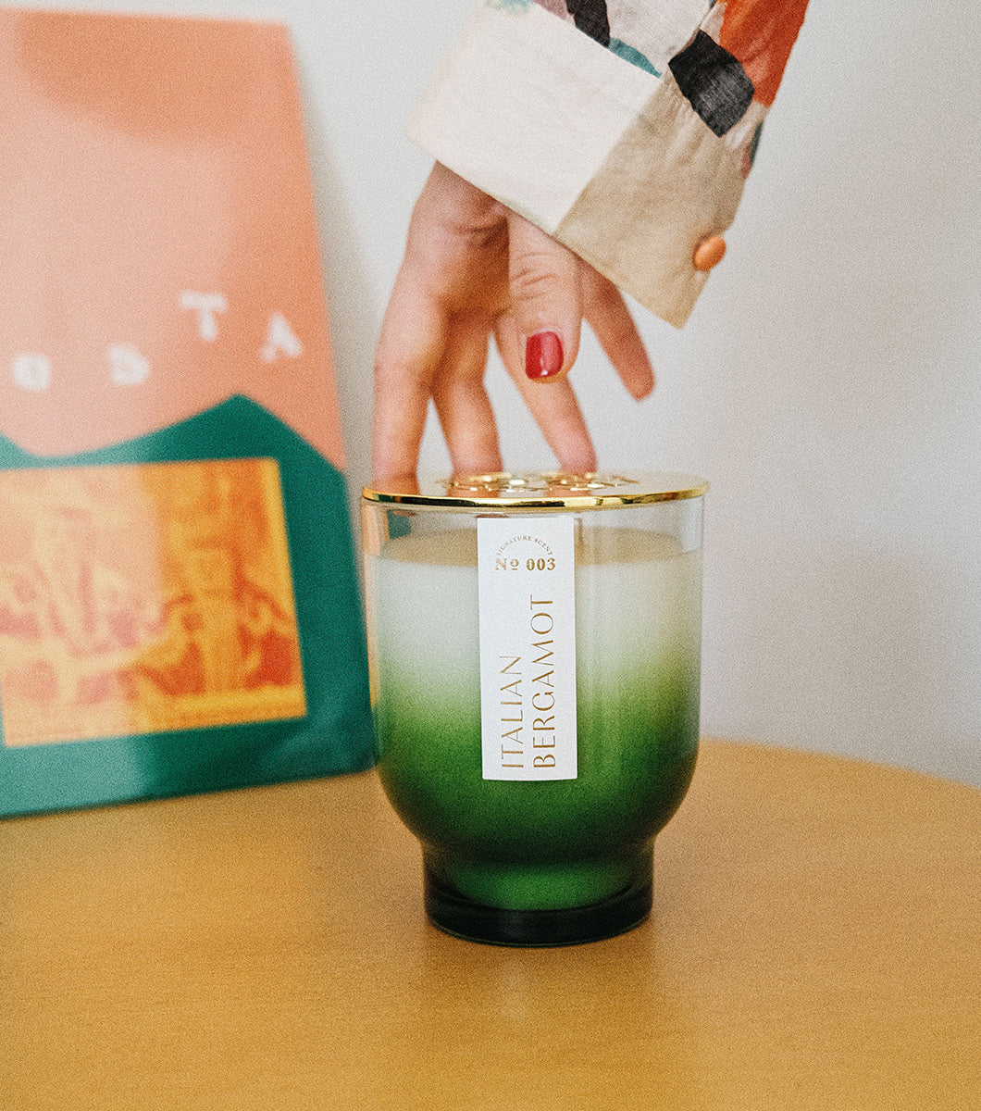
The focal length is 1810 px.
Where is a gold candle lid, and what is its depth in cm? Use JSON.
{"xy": [538, 491], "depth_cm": 52.2}
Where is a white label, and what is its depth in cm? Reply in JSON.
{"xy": [527, 645], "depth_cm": 51.1}
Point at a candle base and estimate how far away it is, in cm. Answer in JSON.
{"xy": [538, 920], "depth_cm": 53.4}
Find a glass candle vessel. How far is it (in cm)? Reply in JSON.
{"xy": [536, 690], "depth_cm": 51.2}
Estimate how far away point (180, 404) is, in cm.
69.1
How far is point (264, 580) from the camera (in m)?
0.700
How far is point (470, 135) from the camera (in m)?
0.564
